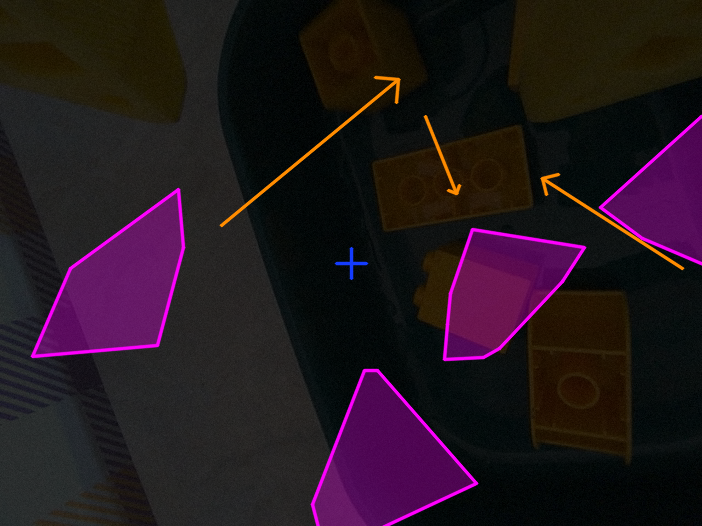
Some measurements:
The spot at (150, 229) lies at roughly 31.1 centimeters from the camera.
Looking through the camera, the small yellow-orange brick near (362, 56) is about 16.8 centimeters away.
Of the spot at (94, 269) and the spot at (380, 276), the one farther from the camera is the spot at (94, 269).
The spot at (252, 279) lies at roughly 27.1 centimeters from the camera.
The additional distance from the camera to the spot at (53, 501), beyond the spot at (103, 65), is 32.0 centimeters.
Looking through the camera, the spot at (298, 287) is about 18.2 centimeters away.
